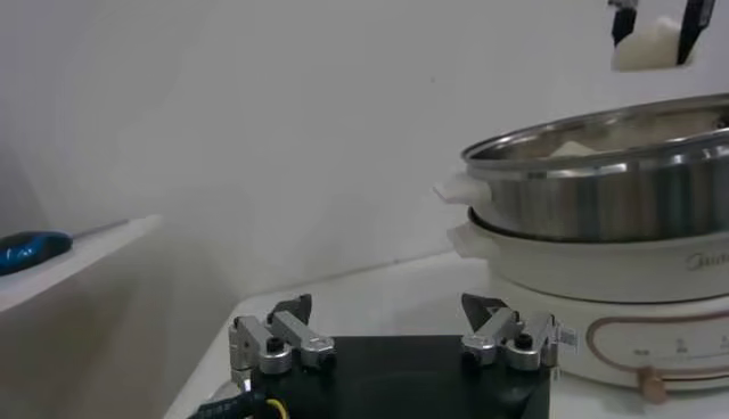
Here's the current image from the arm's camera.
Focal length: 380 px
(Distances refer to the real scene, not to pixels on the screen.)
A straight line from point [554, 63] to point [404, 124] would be 28.7 centimetres long.
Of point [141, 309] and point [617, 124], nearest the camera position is point [617, 124].
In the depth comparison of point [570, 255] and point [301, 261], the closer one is point [570, 255].
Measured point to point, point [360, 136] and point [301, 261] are 27.0 centimetres apart.
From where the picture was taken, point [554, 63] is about 66.9 centimetres away.
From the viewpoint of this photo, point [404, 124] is 69.1 centimetres away.
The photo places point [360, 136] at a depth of 69.4 centimetres.
